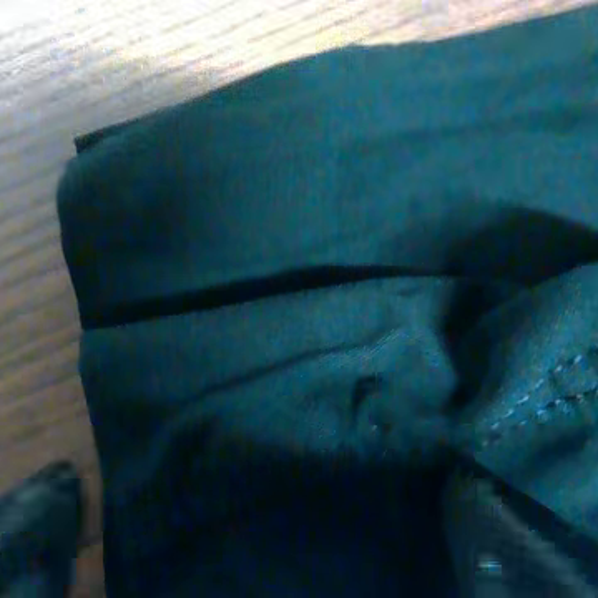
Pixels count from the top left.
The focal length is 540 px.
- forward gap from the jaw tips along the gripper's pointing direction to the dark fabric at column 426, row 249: 0.04 m
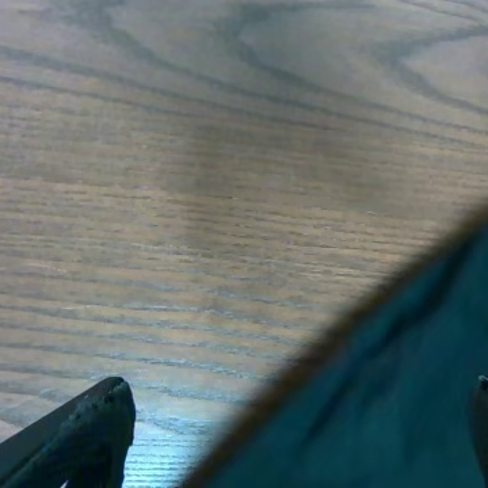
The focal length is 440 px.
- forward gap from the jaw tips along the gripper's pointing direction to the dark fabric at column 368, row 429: 0.12 m
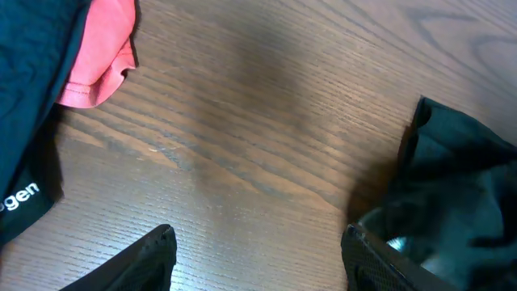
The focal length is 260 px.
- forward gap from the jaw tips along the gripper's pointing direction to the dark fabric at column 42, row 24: 0.12 m
